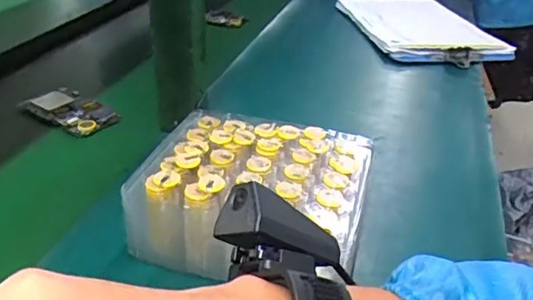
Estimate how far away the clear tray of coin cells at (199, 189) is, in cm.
42.2
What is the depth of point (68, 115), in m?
0.616
